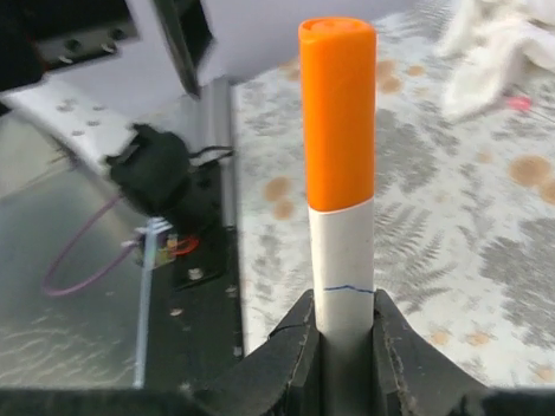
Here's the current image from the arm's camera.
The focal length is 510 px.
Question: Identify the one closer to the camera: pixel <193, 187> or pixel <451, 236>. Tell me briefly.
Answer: Should be pixel <451, 236>.

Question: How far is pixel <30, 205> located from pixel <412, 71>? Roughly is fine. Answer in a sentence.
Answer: I'd say 0.66 meters.

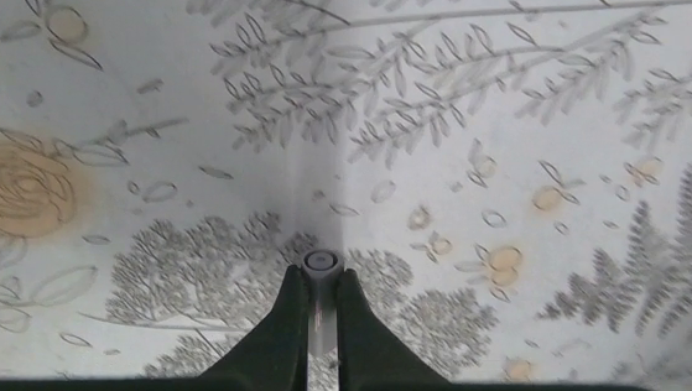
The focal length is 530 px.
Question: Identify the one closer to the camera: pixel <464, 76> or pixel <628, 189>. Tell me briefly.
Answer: Should be pixel <464, 76>.

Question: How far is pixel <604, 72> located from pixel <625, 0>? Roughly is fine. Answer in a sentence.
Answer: I'd say 0.02 meters.

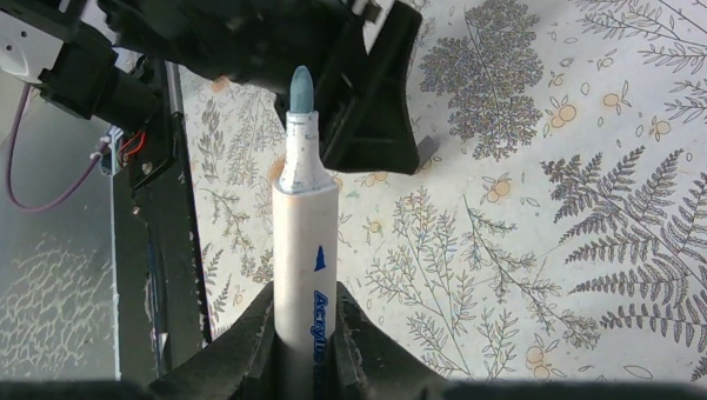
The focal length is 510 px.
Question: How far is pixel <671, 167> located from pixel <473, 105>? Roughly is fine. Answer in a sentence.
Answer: I'd say 0.13 meters.

